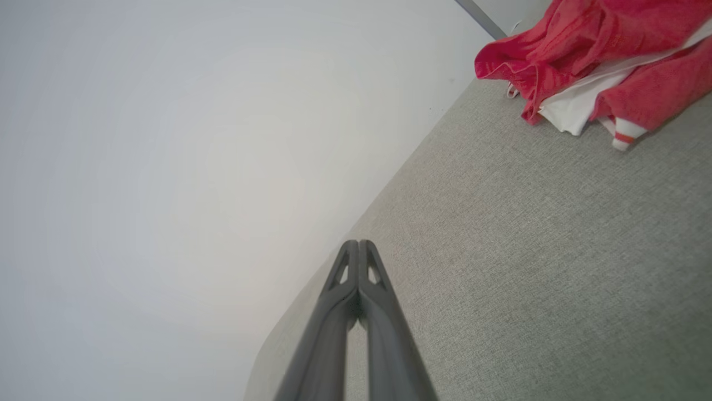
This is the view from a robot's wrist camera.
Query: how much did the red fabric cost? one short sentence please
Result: i can't tell what it cost from a photo.
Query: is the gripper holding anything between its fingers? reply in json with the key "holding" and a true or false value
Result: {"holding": false}
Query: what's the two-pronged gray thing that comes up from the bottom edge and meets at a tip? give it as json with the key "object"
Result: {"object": "robot gripper"}
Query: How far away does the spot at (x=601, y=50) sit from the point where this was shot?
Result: 150 mm
